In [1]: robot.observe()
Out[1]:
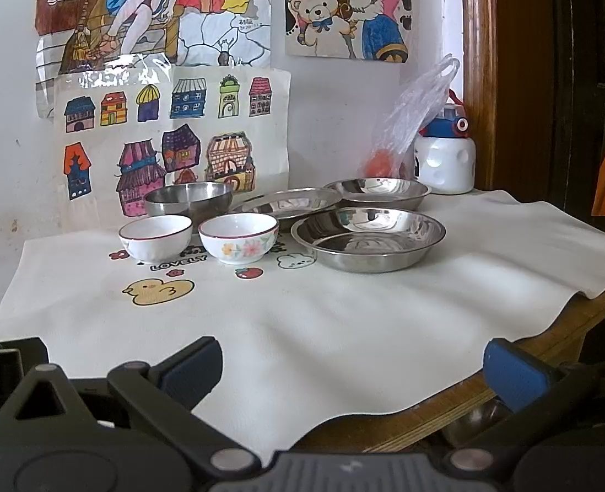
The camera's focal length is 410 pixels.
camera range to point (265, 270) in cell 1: 42 cm.
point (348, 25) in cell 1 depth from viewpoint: 64 cm.
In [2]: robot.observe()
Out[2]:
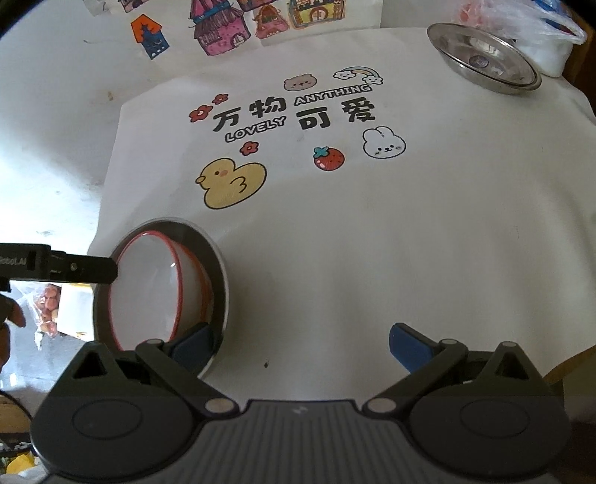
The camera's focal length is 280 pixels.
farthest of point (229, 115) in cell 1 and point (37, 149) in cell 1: Point (229, 115) in cell 1.
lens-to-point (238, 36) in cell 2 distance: 30 cm.
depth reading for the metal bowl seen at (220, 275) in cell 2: 16 cm.
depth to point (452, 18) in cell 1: 69 cm.
